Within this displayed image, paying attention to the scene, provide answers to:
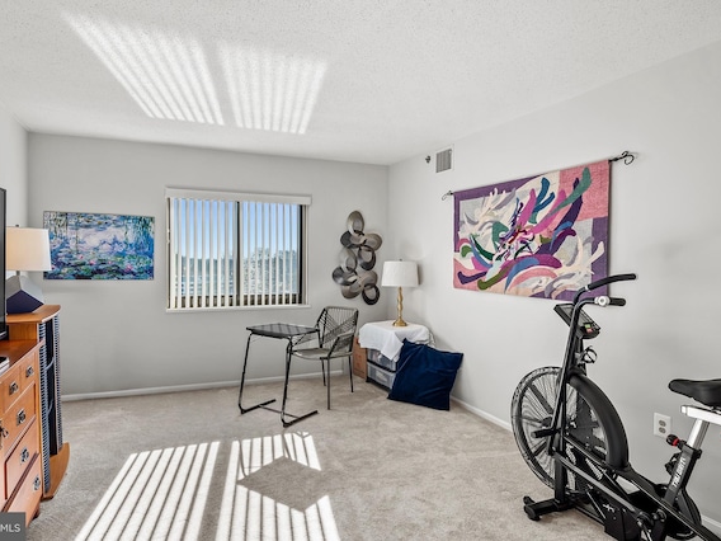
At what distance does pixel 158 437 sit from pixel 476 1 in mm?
3455

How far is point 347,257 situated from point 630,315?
3.12 m

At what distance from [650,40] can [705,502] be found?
7.87 feet

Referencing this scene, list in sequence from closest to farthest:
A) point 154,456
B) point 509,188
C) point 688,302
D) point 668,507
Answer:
point 668,507 < point 688,302 < point 154,456 < point 509,188

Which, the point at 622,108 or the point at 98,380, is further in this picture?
the point at 98,380

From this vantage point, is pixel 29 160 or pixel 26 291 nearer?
pixel 26 291

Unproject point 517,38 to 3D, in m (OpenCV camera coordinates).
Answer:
(0.80, -1.19, 2.33)

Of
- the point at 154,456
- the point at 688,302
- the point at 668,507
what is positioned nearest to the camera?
the point at 668,507

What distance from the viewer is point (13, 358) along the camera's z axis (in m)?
1.94

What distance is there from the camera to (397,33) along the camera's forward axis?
226 cm

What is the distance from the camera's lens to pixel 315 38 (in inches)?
90.8

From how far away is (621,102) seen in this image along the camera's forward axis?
9.27 ft

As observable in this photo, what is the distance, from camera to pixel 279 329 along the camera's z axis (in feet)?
12.7

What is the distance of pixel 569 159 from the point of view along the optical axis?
3.16m

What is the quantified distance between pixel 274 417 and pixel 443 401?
1506 mm

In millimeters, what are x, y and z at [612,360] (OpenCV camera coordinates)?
(1553, 553, 2836)

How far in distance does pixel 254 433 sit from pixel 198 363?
4.78 feet

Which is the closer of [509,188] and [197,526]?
[197,526]

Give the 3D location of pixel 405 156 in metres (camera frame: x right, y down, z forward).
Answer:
(0.49, -1.26, 5.00)

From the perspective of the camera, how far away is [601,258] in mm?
2903

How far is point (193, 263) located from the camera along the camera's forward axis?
4.60m

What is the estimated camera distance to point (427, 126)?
3839 mm

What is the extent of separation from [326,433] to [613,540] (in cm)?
193
